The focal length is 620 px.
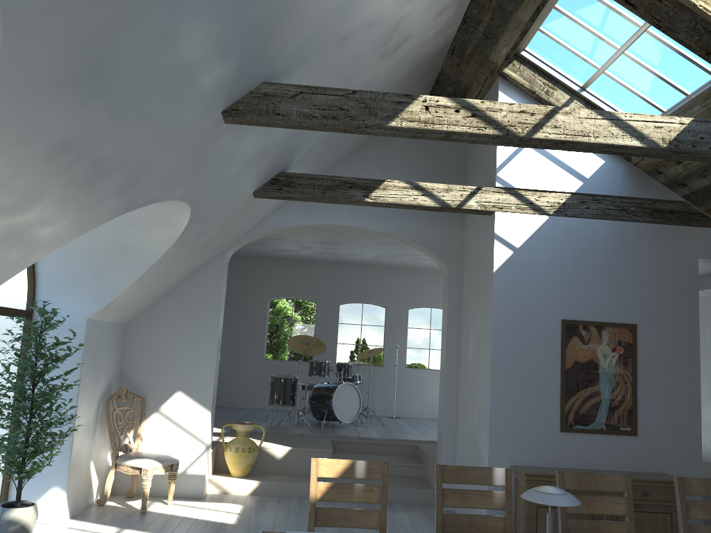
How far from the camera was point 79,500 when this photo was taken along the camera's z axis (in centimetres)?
579

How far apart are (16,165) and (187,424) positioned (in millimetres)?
4436

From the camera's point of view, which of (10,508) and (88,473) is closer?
(10,508)

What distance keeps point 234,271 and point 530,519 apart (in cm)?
818

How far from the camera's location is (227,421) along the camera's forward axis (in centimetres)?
943

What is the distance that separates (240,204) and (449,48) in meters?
2.66

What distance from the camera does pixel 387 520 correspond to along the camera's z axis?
620 centimetres

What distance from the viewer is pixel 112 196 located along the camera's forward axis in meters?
3.88

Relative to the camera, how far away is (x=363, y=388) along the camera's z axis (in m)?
12.0

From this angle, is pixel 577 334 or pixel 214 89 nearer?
pixel 214 89

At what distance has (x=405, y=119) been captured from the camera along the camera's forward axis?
3.99 meters

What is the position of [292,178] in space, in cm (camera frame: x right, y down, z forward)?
(-60, -85, 592)

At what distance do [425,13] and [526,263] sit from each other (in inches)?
97.8

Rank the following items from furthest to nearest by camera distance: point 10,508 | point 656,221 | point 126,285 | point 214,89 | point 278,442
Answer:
point 278,442
point 656,221
point 126,285
point 10,508
point 214,89

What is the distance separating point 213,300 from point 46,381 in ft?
7.19

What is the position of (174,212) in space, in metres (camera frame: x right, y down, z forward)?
(-1.52, -0.45, 5.16)

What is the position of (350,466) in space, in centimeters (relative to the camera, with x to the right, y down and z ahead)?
(-3, 120, 369)

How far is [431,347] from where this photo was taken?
12.3 m

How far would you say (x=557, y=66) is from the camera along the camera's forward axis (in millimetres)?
6008

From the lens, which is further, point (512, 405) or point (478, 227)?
point (478, 227)

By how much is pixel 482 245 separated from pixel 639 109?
195 centimetres

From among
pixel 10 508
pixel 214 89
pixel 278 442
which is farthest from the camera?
pixel 278 442

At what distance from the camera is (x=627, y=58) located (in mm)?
5347
